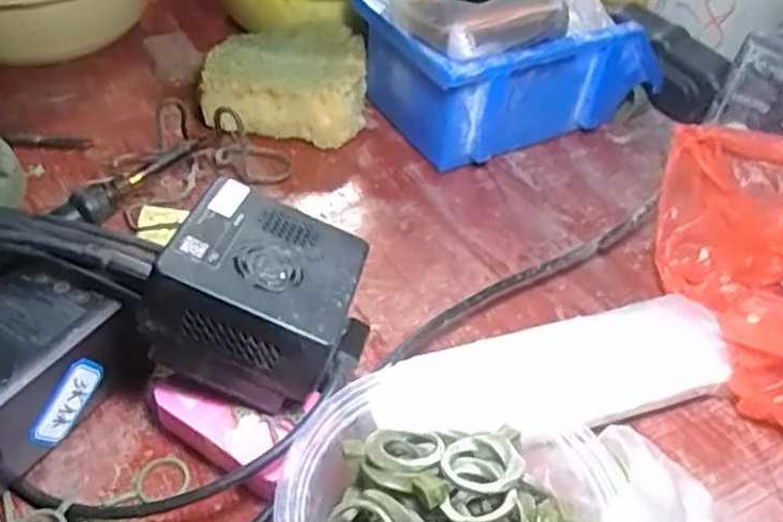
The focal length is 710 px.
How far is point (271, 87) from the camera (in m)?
0.464
